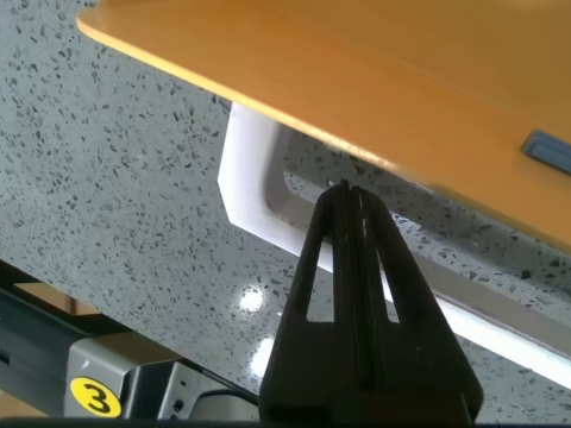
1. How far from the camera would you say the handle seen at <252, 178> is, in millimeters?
Its depth is about 115 mm.
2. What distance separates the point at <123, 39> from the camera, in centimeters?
Looks like 7.0 cm.
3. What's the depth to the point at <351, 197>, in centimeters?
It's roughly 11.3 cm from the lens.
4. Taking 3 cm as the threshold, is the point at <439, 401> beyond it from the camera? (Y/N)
Y
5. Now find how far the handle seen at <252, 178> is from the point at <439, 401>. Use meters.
Around 0.077 m, point to point.
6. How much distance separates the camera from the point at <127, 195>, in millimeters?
Roughly 188 mm from the viewpoint.
